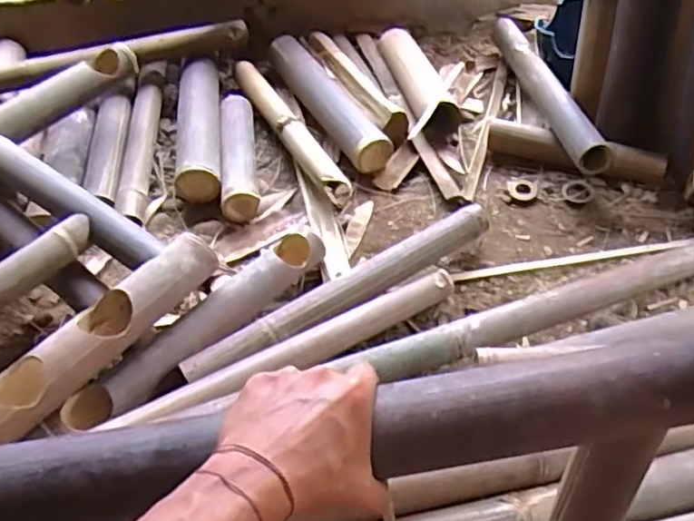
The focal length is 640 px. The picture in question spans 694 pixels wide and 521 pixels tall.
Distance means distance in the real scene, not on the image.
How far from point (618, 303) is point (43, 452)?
0.824m

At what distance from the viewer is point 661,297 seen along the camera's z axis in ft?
3.258

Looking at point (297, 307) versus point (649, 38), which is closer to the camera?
point (297, 307)

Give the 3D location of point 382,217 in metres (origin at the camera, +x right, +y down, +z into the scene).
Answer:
(0.067, -0.081, 1.201)

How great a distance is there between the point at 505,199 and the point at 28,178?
2.709 feet

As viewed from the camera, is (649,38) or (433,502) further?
(649,38)

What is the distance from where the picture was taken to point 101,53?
125.0 cm

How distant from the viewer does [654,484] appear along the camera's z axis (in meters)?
0.733

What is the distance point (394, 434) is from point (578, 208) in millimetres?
881

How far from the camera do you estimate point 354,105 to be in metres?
1.317

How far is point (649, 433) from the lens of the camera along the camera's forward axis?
0.433 meters

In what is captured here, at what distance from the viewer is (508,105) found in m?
1.378

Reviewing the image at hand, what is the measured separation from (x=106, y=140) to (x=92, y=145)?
3.2 cm

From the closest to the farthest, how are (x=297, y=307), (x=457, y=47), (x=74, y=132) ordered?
(x=297, y=307) → (x=74, y=132) → (x=457, y=47)

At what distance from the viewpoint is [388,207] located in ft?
3.977

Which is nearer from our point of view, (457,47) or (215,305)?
(215,305)

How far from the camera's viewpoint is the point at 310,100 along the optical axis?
1407 mm

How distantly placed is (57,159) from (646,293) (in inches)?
42.61

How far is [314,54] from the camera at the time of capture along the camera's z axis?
1432 mm

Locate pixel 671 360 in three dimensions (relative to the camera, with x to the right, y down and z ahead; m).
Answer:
(0.221, 0.068, 0.421)

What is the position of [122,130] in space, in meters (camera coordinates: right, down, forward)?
(-0.457, -0.265, 1.335)

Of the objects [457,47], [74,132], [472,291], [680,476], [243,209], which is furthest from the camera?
[457,47]

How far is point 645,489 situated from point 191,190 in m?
0.882
